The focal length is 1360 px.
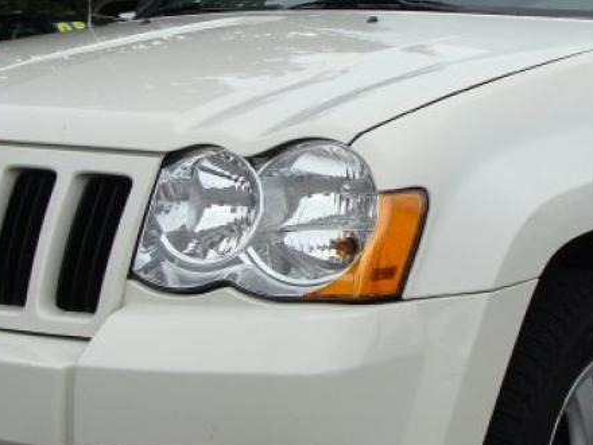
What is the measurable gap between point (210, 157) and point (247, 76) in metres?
0.35

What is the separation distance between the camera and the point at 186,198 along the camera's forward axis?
219cm

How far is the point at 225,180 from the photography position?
7.14 ft

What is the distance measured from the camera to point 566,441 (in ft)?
8.27

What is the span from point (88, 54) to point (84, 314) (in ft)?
2.91

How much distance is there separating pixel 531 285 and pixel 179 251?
589 millimetres

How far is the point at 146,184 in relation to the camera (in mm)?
2187

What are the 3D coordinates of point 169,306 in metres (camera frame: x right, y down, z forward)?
(-0.20, 0.13, 2.13)

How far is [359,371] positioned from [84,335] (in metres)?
0.45

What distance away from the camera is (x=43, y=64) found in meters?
2.79

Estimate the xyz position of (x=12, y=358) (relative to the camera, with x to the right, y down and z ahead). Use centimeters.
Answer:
(-44, 21, 216)

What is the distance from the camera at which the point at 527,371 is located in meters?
2.31

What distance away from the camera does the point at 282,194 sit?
2153 millimetres

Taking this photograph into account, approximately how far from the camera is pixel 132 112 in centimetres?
229

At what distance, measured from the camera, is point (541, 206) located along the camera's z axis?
2.27 meters

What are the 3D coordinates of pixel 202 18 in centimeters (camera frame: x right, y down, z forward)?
(-24, -53, 356)
